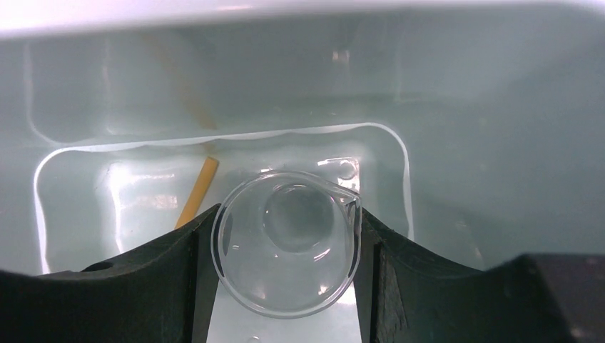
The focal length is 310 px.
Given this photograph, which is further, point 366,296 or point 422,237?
point 422,237

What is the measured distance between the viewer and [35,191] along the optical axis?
0.141m

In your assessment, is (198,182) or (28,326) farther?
(198,182)

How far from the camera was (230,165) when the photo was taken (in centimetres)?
18.5

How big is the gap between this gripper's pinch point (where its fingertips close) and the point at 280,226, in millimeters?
34

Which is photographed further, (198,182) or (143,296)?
(198,182)

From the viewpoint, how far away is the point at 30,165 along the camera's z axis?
136 millimetres

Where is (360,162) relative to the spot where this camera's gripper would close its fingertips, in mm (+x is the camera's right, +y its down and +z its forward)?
(42, -25, 34)

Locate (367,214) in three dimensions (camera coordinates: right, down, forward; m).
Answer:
(0.026, 0.016, 0.124)

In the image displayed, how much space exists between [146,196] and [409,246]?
15.9 centimetres

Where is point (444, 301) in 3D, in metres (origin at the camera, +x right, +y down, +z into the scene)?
(0.025, 0.022, 0.054)

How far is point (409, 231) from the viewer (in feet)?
0.598

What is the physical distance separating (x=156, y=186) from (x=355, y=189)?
0.120m

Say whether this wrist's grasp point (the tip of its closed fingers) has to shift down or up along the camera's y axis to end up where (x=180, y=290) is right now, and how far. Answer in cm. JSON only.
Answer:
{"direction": "down", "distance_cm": 1.7}

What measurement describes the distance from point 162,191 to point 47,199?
0.180 feet

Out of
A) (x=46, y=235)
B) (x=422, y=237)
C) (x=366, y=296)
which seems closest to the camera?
(x=366, y=296)

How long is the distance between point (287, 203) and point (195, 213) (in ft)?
0.190

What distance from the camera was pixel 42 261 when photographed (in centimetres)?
14.3

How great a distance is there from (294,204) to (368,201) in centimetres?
4.5

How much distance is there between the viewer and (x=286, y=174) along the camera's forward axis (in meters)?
0.175

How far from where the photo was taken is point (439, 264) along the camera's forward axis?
0.074 metres

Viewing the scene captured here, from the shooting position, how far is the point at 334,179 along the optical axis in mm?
183

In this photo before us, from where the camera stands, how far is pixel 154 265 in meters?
0.077

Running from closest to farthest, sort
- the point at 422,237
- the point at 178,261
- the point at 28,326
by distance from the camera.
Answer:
the point at 28,326, the point at 178,261, the point at 422,237

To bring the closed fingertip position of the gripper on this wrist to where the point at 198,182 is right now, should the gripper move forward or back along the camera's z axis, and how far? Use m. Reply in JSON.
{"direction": "forward", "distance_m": 0.037}

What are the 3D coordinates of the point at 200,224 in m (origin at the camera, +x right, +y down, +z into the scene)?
(-0.038, 0.018, 0.113)

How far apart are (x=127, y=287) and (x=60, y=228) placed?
4.85 inches
